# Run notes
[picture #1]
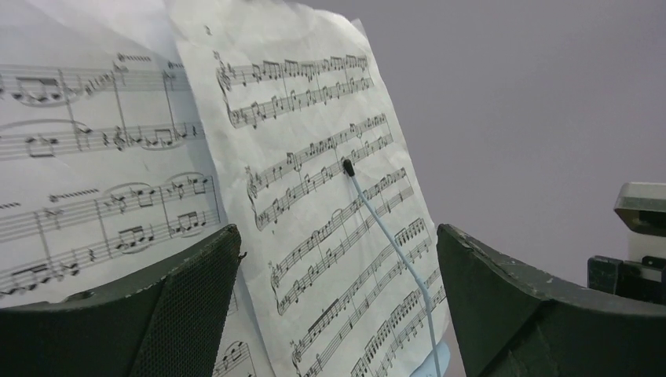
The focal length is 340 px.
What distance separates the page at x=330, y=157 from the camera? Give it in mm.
241 millimeters.
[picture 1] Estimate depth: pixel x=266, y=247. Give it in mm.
185 millimeters.
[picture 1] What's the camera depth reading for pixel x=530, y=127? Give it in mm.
549 millimeters.
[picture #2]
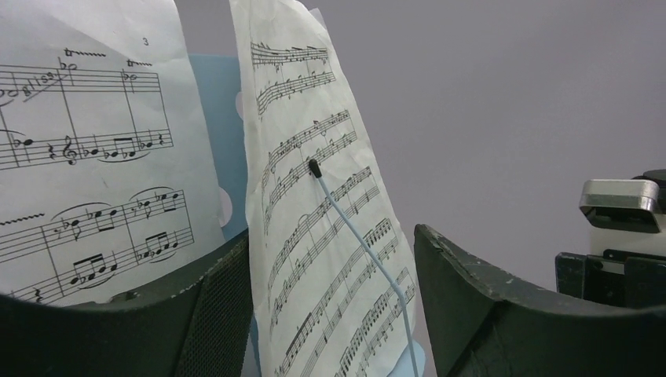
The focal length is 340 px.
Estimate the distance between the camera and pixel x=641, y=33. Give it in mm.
530 millimeters.
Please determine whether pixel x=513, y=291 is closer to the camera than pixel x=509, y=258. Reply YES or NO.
YES.
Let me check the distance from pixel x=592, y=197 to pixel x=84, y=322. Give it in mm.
296 millimeters.
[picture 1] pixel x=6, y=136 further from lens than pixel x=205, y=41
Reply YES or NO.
NO.
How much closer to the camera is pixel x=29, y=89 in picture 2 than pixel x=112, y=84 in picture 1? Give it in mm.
29 millimeters.
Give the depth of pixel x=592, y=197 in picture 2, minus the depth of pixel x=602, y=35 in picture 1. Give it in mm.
-264 millimeters.
